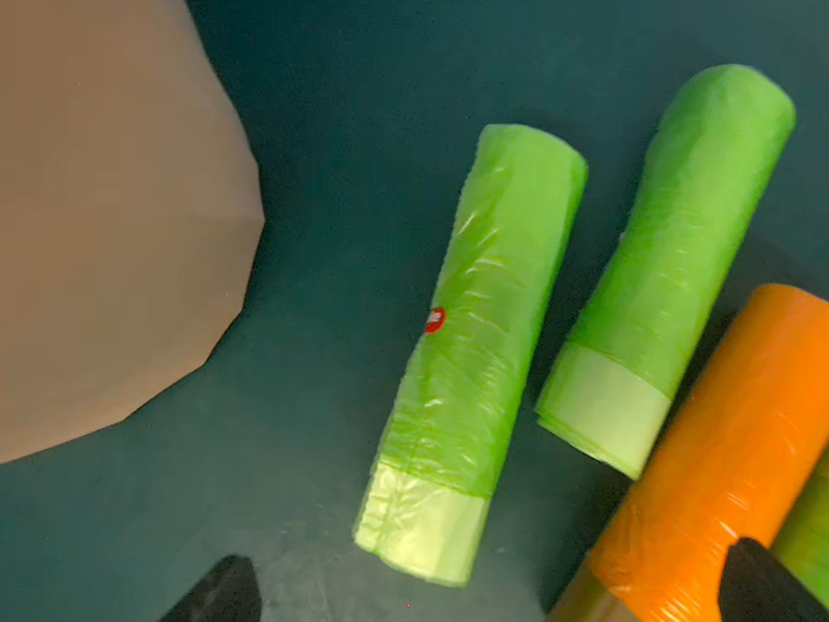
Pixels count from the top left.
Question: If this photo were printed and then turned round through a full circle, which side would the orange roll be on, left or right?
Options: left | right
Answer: right

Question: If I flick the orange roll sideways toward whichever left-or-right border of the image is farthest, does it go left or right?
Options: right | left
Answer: left

